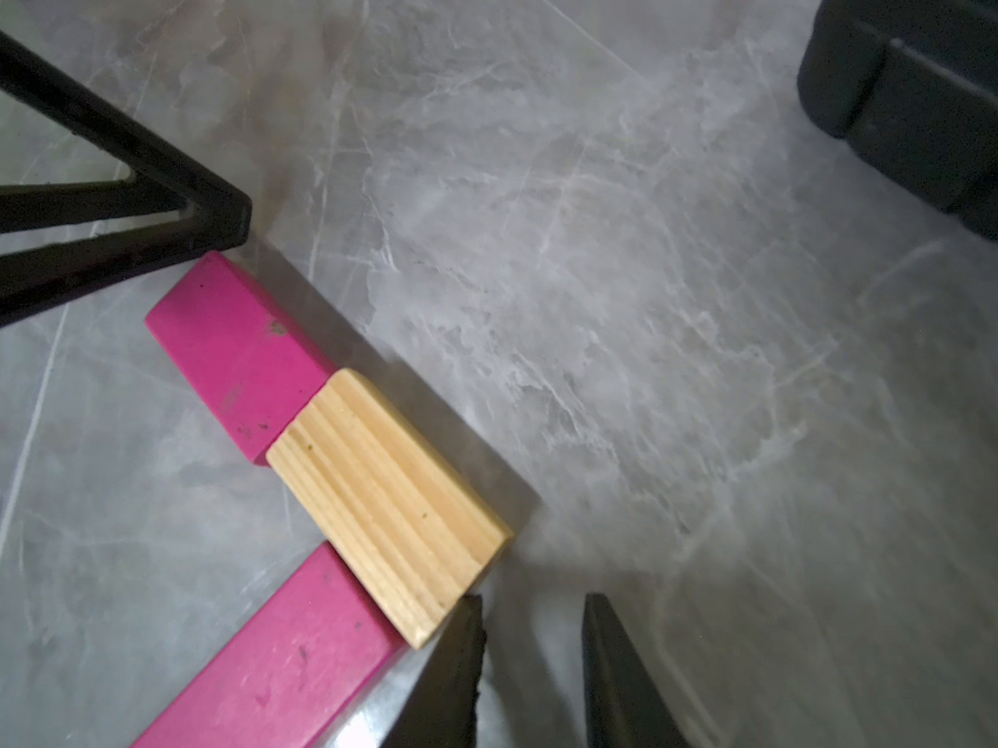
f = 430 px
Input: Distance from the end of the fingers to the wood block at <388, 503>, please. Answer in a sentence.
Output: Distance from the claw tips to the wood block at <388, 503> is estimated at 1.6 in.
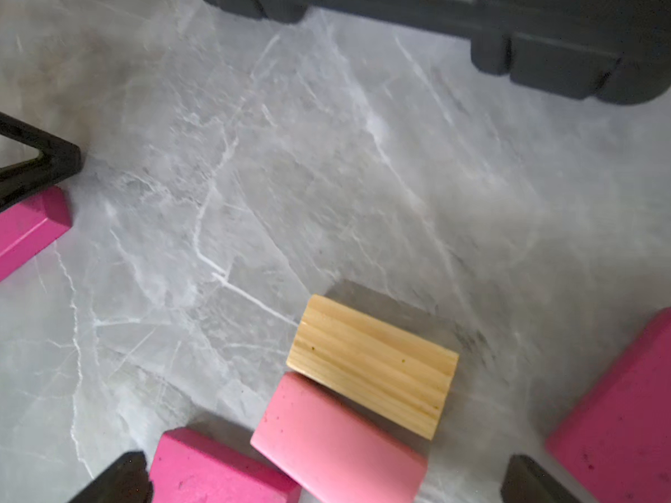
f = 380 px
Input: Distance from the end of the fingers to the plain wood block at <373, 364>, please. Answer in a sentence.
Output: Distance from the claw tips to the plain wood block at <373, 364> is estimated at 2.0 in.
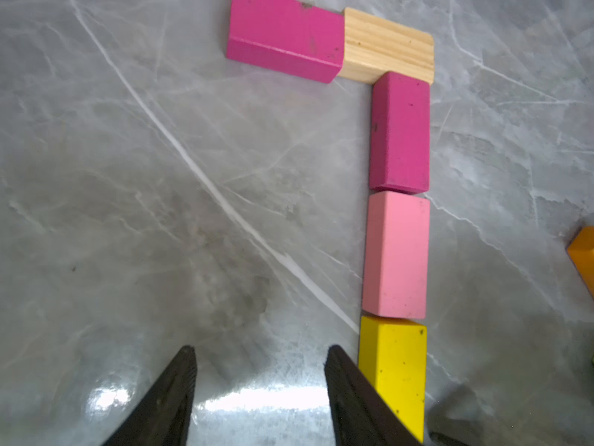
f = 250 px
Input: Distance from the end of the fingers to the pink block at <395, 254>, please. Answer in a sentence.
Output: Distance from the claw tips to the pink block at <395, 254> is estimated at 3.4 in.
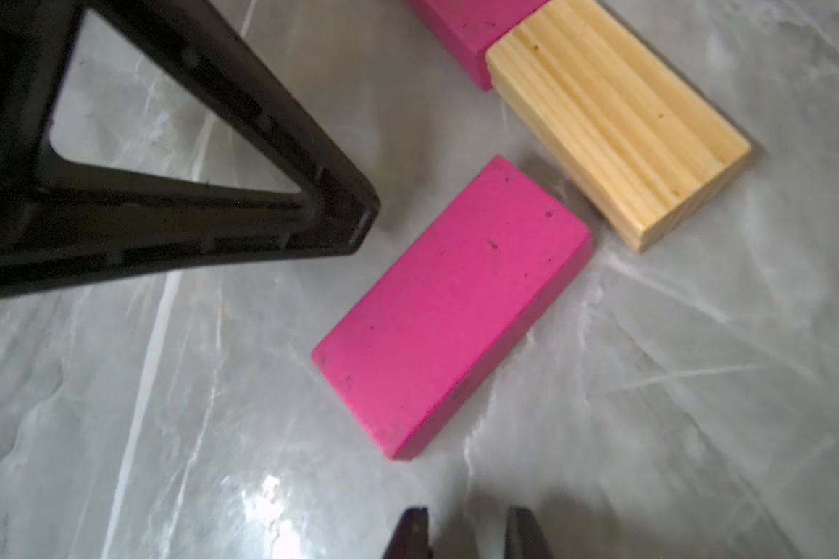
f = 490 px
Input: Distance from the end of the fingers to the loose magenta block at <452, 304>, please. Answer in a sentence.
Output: Distance from the claw tips to the loose magenta block at <452, 304> is estimated at 1.7 in.
